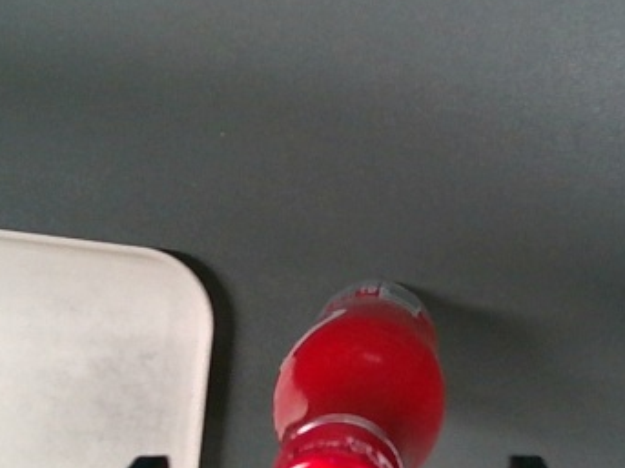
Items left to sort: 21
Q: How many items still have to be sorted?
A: There are 21 items left to sort.
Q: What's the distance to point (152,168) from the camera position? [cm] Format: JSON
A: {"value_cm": 31.9}
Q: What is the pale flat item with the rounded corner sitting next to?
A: It is next to a red bottle.
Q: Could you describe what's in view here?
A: A red bottle with a red cap stands on a plain dark grey surface, seen from above. To its left is part of a pale, flat tray with a rounded corner. Small dark tips, probably the gripper's, show at the bottom edge.
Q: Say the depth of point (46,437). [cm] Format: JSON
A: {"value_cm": 33.0}
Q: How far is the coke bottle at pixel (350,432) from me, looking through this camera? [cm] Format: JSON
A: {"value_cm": 14.2}
